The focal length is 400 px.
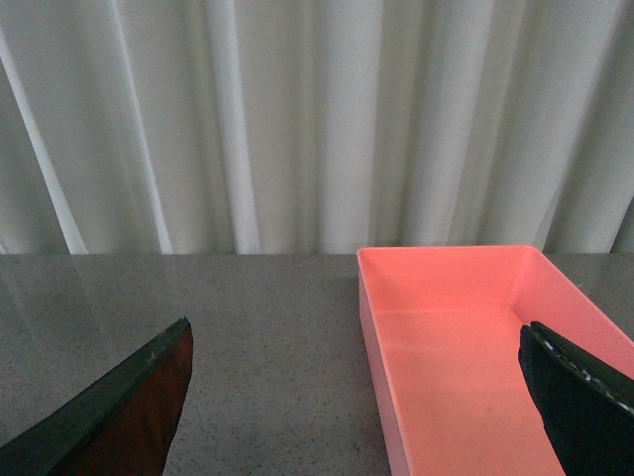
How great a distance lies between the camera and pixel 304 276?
0.648 metres

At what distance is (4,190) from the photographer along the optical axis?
66.7 cm

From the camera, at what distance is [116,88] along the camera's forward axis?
0.595m

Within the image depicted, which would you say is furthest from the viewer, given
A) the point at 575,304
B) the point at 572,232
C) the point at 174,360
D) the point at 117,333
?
the point at 572,232

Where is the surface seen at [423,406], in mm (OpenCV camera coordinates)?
(114, 176, 423)

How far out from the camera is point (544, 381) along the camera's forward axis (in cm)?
8.9

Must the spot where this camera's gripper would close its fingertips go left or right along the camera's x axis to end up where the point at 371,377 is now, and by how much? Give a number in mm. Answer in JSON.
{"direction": "right", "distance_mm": 56}

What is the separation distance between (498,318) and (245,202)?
16.89 inches

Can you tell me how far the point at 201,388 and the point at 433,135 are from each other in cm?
48.5

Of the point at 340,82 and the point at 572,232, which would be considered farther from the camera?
the point at 572,232

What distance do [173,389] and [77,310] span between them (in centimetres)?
58.3

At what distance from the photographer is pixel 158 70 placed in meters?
0.559

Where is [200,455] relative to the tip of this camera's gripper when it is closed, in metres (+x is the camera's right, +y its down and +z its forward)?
(-0.121, 0.184, 0.279)

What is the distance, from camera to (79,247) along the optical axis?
0.711 m

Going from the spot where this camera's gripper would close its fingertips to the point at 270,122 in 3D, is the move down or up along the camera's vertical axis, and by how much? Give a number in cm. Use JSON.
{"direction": "up", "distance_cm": 20.5}

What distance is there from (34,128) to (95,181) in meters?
0.114

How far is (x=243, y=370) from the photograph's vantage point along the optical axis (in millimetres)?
473

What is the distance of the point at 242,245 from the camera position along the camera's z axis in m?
0.717

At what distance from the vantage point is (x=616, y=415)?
0.070 metres

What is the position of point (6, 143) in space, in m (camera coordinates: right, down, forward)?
(-0.503, -0.161, 0.633)

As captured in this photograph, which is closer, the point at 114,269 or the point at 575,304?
the point at 575,304

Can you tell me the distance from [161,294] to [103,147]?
0.261 metres

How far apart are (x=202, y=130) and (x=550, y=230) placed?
62.2 centimetres

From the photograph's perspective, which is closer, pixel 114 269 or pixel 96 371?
pixel 96 371

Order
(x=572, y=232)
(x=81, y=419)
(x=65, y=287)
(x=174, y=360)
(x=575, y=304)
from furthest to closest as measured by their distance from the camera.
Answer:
(x=572, y=232)
(x=65, y=287)
(x=575, y=304)
(x=174, y=360)
(x=81, y=419)

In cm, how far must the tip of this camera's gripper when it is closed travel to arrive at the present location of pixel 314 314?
46.8

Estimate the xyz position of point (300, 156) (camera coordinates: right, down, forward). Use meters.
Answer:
(-0.027, -0.143, 0.650)
